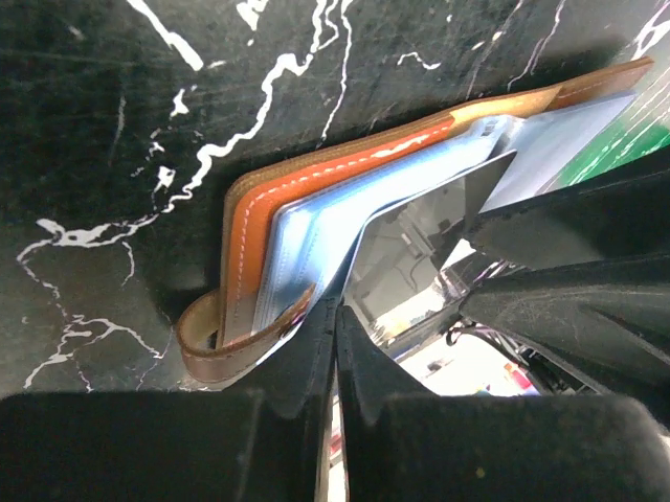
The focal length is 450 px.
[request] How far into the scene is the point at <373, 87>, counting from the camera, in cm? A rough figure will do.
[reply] 9 centimeters
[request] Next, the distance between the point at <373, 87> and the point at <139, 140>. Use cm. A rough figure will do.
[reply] 4 centimeters
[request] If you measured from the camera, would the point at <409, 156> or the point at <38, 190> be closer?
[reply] The point at <38, 190>
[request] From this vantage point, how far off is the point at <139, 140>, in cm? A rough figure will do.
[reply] 6 centimeters
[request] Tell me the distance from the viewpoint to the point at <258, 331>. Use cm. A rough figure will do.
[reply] 12 centimeters
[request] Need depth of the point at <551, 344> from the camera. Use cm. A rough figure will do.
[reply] 15 centimeters
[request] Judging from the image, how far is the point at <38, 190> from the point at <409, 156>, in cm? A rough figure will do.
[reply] 7 centimeters
